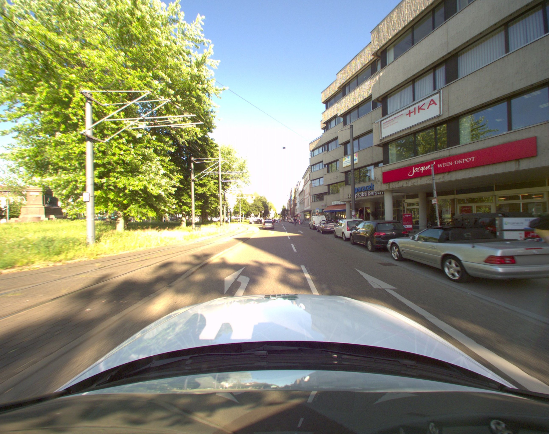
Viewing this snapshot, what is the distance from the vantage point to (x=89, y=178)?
11415 mm

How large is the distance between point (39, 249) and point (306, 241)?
482 inches

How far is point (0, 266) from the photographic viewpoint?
616 cm

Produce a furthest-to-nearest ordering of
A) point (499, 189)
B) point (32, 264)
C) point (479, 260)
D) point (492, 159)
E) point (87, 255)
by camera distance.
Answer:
point (499, 189), point (492, 159), point (87, 255), point (32, 264), point (479, 260)

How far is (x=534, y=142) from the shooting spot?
31.6 ft

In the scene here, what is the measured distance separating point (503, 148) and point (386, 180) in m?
6.60

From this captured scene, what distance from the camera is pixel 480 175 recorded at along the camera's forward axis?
11.8 meters

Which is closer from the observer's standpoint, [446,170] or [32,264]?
[32,264]

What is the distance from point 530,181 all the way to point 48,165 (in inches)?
1243

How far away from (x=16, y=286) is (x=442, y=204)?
29384mm

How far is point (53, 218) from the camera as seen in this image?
33053 millimetres

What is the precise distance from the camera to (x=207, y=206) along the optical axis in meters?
29.7

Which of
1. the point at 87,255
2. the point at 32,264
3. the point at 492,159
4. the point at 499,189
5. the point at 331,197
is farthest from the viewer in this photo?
the point at 331,197

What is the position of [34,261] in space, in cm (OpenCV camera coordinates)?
(-812, 151, 685)

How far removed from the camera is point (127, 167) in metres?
12.4

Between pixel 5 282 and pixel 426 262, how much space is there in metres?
11.1

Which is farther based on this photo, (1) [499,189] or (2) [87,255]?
(1) [499,189]

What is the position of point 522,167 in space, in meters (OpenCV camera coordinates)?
(11.91, -2.35, 10.03)

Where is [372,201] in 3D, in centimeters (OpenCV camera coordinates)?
(1353, -204, 2969)

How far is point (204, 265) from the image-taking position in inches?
269

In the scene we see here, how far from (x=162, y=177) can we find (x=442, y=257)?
15.9 m

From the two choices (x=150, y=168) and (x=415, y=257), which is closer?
(x=415, y=257)

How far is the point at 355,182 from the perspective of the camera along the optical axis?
1032 inches
